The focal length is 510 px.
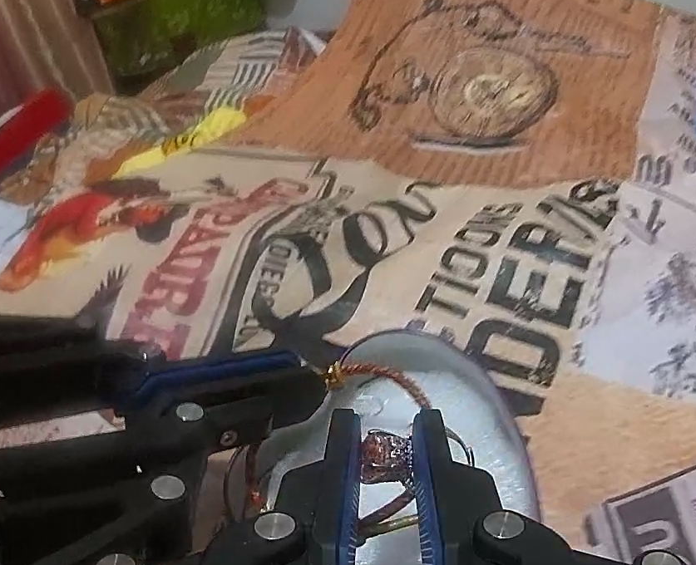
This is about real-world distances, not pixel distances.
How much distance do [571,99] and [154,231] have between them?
384 mm

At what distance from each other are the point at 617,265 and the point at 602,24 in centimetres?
46.4

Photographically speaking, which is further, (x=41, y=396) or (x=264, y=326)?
(x=264, y=326)

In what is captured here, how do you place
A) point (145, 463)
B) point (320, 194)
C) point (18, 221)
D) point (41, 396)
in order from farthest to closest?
point (18, 221) > point (320, 194) > point (41, 396) > point (145, 463)

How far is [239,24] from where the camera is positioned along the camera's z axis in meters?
1.555

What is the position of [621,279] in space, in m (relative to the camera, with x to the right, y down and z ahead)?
(0.129, -0.002, 0.219)

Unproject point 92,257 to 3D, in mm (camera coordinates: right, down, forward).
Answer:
(-171, -17, 313)

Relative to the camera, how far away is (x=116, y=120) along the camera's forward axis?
895 millimetres

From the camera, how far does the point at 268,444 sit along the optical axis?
0.542 ft

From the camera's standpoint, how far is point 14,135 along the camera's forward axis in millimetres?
992

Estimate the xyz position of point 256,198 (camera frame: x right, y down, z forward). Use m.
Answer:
(-0.073, -0.067, 0.402)

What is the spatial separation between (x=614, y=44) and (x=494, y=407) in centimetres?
48.9

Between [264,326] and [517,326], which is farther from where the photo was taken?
[264,326]

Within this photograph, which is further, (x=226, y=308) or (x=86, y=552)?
(x=226, y=308)

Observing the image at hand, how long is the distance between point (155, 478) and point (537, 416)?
0.149m

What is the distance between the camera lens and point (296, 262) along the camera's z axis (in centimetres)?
29.4

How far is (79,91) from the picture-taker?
5.224 ft

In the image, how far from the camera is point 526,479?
14.2 cm

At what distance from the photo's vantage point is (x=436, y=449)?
9.8 cm

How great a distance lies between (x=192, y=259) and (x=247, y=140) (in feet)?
0.883

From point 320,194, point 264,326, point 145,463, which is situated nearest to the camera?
point 145,463

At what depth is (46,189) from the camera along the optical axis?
0.784 m

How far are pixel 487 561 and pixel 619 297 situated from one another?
0.183 metres
